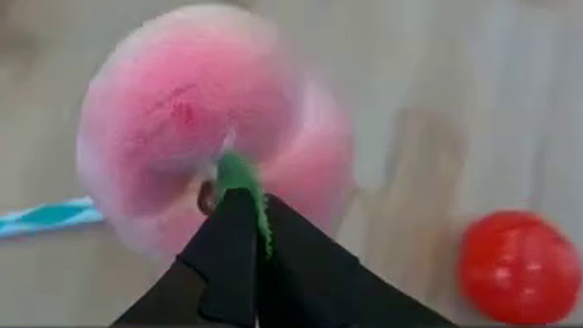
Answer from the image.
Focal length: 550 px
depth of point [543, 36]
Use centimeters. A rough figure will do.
Roughly 34 cm.
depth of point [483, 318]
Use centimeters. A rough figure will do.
Roughly 30 cm.
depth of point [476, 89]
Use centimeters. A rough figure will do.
Roughly 32 cm.
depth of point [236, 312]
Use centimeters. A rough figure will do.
Roughly 6 cm.
